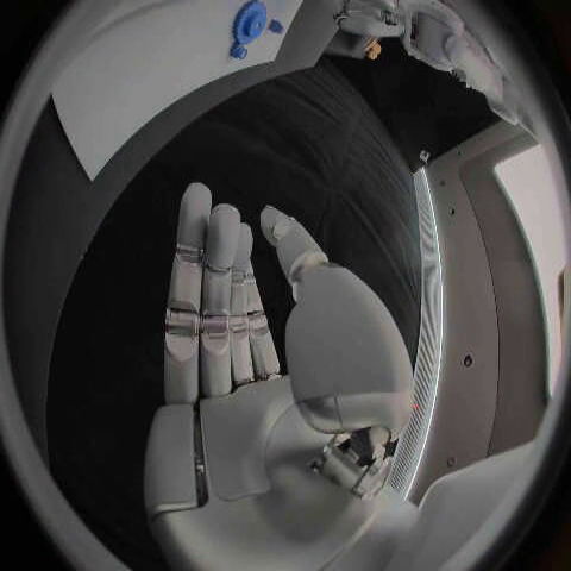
the spot at (x=175, y=139) depth estimate ... 17.7 centimeters.
farther from viewpoint the spot at (x=366, y=124) vs the spot at (x=168, y=151) ... The spot at (x=366, y=124).
est. distance the spot at (x=168, y=151) to the spot at (x=195, y=118) ... 6.8 centimeters.
the spot at (x=195, y=118) distance from lens ... 18.6 centimeters.
distance from the spot at (x=175, y=139) to the spot at (x=366, y=124) ... 197.4 centimeters.
